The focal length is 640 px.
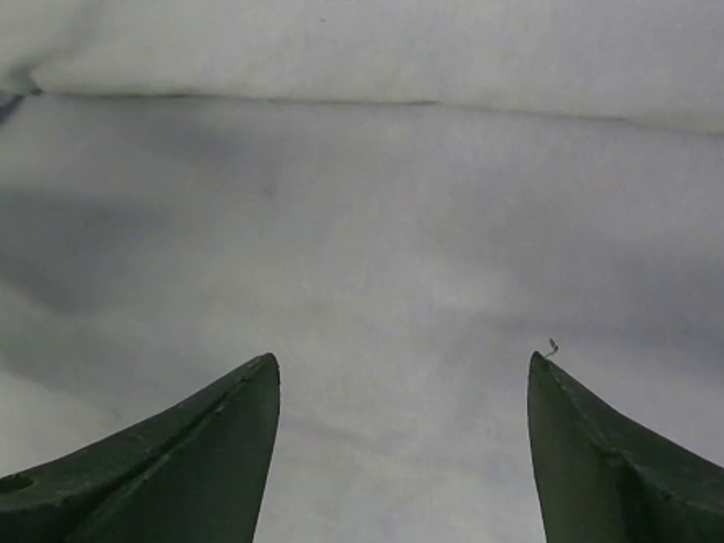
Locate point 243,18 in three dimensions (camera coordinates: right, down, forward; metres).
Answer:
(-0.036, -0.077, 0.202)

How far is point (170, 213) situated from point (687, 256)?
0.561 ft

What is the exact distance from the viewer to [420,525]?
0.23m

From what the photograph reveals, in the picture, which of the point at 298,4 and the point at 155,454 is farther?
the point at 298,4

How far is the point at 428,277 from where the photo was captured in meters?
0.20

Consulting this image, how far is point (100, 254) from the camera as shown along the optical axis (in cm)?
25.6

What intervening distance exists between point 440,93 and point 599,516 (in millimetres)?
130

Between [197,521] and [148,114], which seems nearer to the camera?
[197,521]

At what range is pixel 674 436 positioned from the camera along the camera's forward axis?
0.18 m

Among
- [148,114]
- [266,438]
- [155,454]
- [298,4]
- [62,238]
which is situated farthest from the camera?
[62,238]

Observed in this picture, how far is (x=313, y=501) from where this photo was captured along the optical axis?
9.71 inches

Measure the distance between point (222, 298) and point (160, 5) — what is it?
0.323 feet

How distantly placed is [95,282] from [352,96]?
0.14 meters

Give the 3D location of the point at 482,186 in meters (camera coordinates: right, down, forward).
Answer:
(0.035, -0.025, 0.183)

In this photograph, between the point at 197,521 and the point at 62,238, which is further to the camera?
the point at 62,238

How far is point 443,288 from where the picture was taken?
19.8 centimetres

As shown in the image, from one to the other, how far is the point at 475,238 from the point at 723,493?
0.13 metres

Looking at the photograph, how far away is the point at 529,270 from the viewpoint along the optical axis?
0.18 m

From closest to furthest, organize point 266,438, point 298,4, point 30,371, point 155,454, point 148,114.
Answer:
point 155,454 < point 266,438 < point 298,4 < point 148,114 < point 30,371

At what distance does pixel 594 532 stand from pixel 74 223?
0.23 m

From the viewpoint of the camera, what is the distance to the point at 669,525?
58 millimetres

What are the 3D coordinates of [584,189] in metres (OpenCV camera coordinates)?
(0.061, -0.022, 0.171)

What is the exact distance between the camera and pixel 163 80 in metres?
0.22
